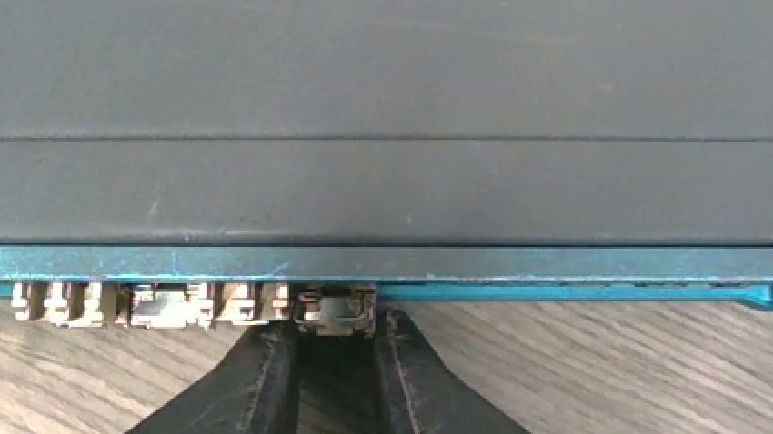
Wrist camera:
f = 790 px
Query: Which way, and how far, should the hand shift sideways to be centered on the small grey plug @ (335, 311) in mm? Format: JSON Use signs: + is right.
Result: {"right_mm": 1}
